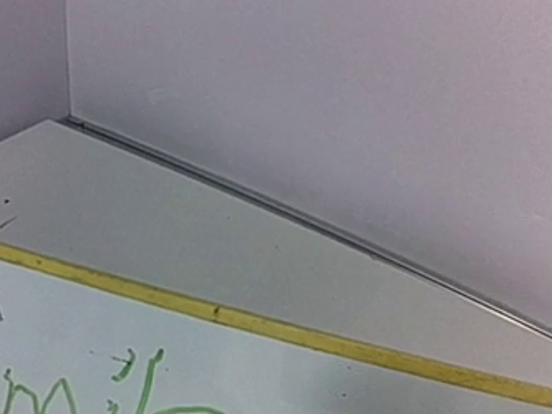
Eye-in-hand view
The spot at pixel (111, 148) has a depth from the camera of 27.2 in.
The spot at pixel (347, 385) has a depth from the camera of 7.3 in.
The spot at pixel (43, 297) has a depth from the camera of 8.1 in.
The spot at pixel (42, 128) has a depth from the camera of 28.4 in.
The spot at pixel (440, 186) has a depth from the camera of 21.3 in.
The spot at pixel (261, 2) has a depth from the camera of 21.9 in.
